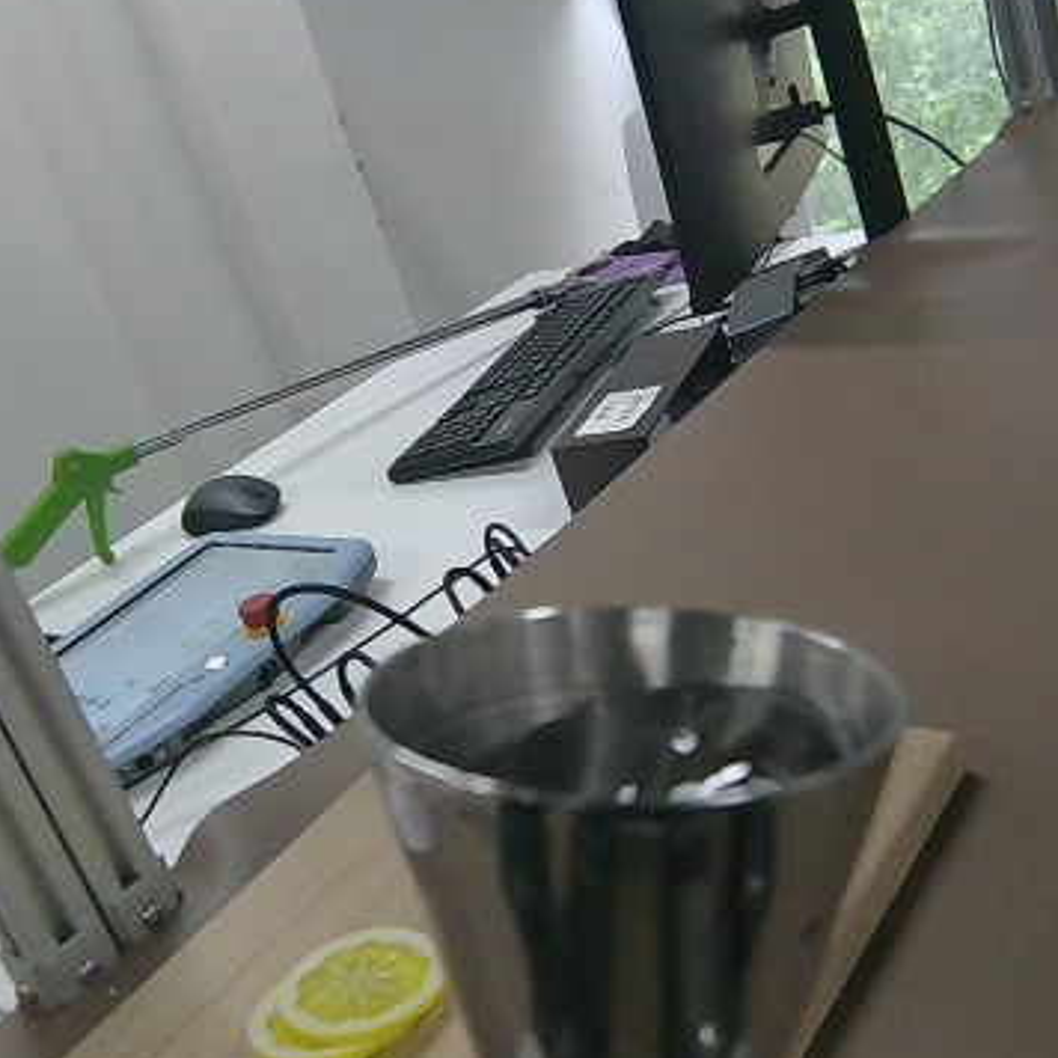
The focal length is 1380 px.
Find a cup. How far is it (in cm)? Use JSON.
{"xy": [708, 747], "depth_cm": 12.6}
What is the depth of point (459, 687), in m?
0.129
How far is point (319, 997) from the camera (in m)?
0.452
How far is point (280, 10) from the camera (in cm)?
235.3
